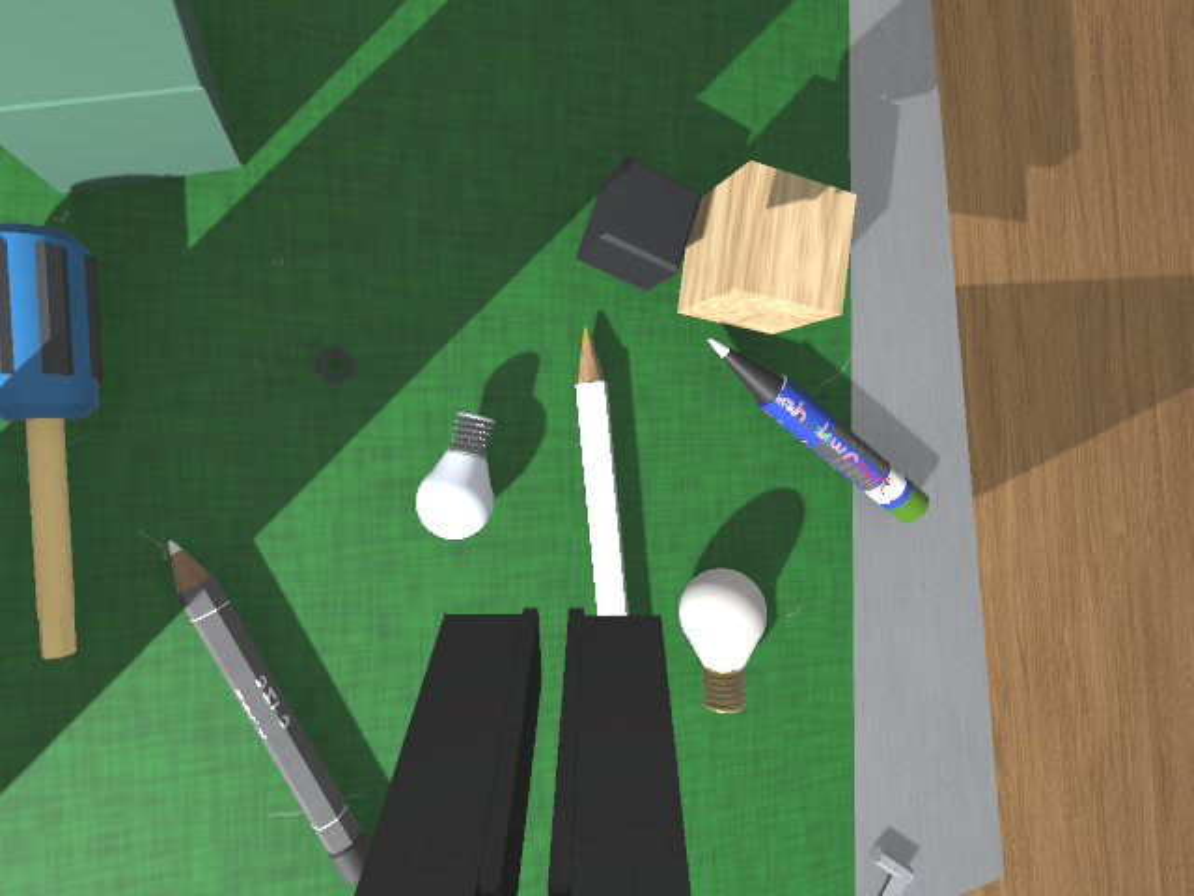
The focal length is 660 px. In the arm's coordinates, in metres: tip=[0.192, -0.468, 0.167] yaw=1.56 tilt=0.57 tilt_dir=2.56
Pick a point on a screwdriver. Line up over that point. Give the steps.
Screwdriver: pixel (49, 392)
Spot straight below the gripper: (456, 534)
Error right in the picture ≈ -0.096 m
Error up in the picture ≈ 0.039 m
Picture right, in the arm's axes = (cos(yaw), sin(yaw)) = (cos(1.56), sin(1.56)) = (0.011, 1.000)
Picture up, in the arm's axes = (-sin(yaw), cos(yaw)) = (-1.000, 0.011)
Move = error right · picture right + error up · picture up = -0.096 · (0.011, 1.000) + 0.039 · (-1.000, 0.011) = (-0.040, -0.096) m
New position = tip + move = (0.192, -0.468) + (-0.040, -0.096) = (0.152, -0.564) m
Distance to move = √((-0.040)² + (-0.096)²) = 0.104 m
Lined up to begin with (within 0.02 m)? 0.104 ≥ 0.02, so no
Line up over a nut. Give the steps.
Nut: pixel (334, 353)
Spot straight below the gripper: (456, 534)
Error right in the picture ≈ -0.035 m
Error up in the picture ≈ 0.054 m
Picture right, in the arm's axes = (cos(yaw), sin(yaw)) = (cos(1.56), sin(1.56)) = (0.011, 1.000)
Picture up, in the arm's axes = (-sin(yaw), cos(yaw)) = (-1.000, 0.011)
Move = error right · picture right + error up · picture up = -0.035 · (0.011, 1.000) + 0.054 · (-1.000, 0.011) = (-0.054, -0.034) m
New position = tip + move = (0.192, -0.468) + (-0.054, -0.034) = (0.138, -0.502) m
Distance to move = √((-0.054)² + (-0.034)²) = 0.064 m
Lined up to begin with (within 0.02 m)? 0.064 ≥ 0.02, so no
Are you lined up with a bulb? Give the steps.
Bulb: pixel (459, 484)
Spot straight below the gripper: (456, 534)
Error right in the picture ≈ -0.001 m
Error up in the picture ≈ 0.017 m
Picture right, in the arm's axes = (cos(yaw), sin(yaw)) = (cos(1.56), sin(1.56)) = (0.011, 1.000)
Picture up, in the arm's axes = (-sin(yaw), cos(yaw)) = (-1.000, 0.011)
Move = error right · picture right + error up · picture up = -0.001 · (0.011, 1.000) + 0.017 · (-1.000, 0.011) = (-0.017, -0.001) m
New position = tip + move = (0.192, -0.468) + (-0.017, -0.001) = (0.175, -0.469) m
Distance to move = √((-0.017)² + (-0.001)²) = 0.017 m
Lined up (within 0.02 m)? 0.017 < 0.02, so yes
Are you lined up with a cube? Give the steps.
Cube: pixel (767, 251)
Spot straight below the gripper: (456, 534)
Error right in the picture ≈ 0.087 m
Error up in the picture ≈ 0.086 m
Picture right, in the arm's axes = (cos(yaw), sin(yaw)) = (cos(1.56), sin(1.56)) = (0.011, 1.000)
Picture up, in the arm's axes = (-sin(yaw), cos(yaw)) = (-1.000, 0.011)
Move = error right · picture right + error up · picture up = 0.087 · (0.011, 1.000) + 0.086 · (-1.000, 0.011) = (-0.085, 0.088) m
New position = tip + move = (0.192, -0.468) + (-0.085, 0.088) = (0.107, -0.380) m
Distance to move = √((-0.085)² + 0.088²) = 0.122 m
Lined up (within 0.02 m)? 0.122 ≥ 0.02, so no
